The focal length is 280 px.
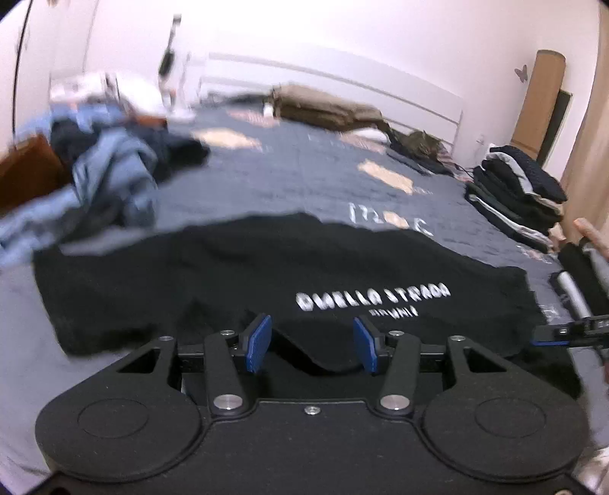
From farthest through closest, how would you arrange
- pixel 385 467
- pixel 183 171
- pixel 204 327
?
pixel 183 171 → pixel 204 327 → pixel 385 467

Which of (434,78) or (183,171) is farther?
(434,78)

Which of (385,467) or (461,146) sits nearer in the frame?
(385,467)

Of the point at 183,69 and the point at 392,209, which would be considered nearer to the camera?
the point at 392,209

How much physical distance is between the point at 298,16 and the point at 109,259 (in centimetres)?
185.3

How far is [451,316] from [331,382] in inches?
8.41

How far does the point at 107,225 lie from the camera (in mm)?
317

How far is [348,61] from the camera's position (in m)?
1.486

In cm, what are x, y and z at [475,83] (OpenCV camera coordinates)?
(119.2, -122.2, 156.4)

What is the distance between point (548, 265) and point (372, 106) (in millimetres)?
1299

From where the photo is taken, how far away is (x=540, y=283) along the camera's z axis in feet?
1.771

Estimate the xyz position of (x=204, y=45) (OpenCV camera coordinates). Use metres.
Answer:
(-0.701, -1.339, 1.396)

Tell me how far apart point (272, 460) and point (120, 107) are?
1.145 metres

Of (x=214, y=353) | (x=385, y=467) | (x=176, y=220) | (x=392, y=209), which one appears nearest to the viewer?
(x=385, y=467)

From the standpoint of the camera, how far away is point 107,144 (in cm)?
28.4

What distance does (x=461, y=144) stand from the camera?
181.3cm

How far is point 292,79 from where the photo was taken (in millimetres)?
1530

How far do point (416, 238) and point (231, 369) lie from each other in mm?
415

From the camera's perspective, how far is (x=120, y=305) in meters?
0.198

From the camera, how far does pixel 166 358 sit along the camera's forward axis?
0.078 meters

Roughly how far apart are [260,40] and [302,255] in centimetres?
170.9

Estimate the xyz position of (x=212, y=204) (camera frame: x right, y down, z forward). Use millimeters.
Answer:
(-164, -76, 442)

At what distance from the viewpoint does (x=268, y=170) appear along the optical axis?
0.651 meters
